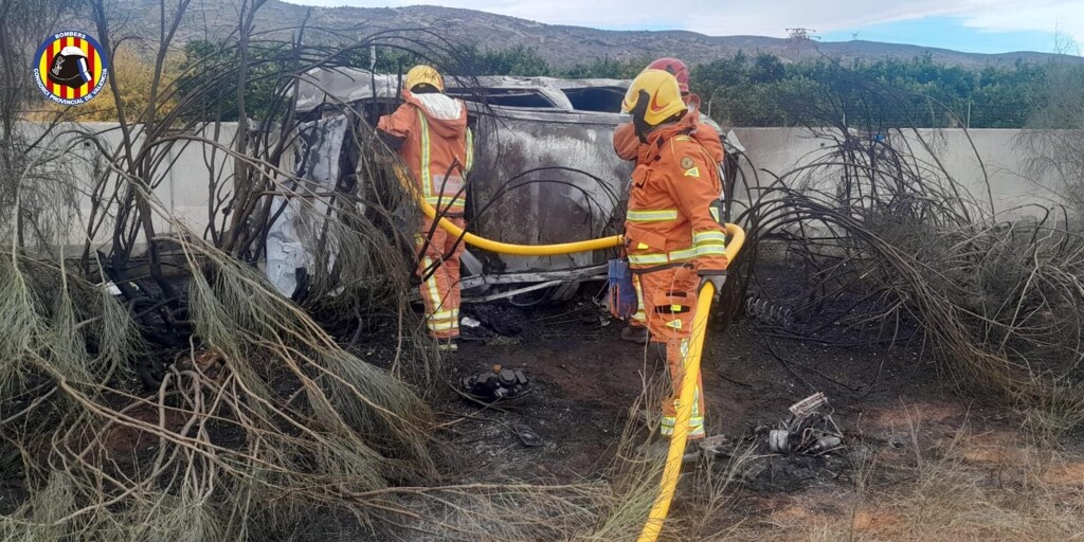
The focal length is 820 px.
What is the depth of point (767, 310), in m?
6.273
